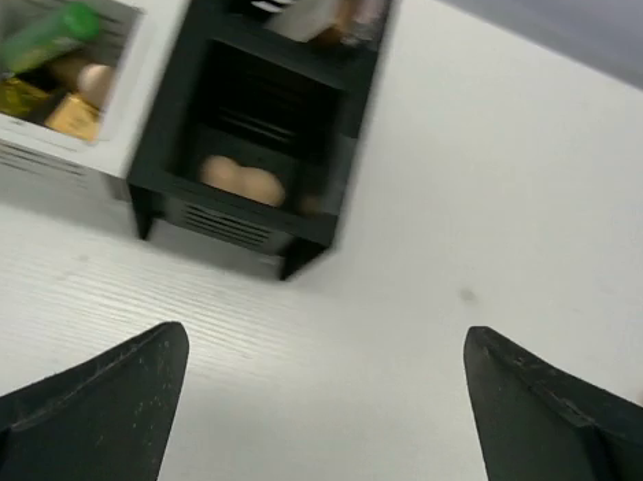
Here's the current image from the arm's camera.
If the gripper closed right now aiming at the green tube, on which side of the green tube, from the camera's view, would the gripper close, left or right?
right
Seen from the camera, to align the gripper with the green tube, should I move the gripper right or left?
left
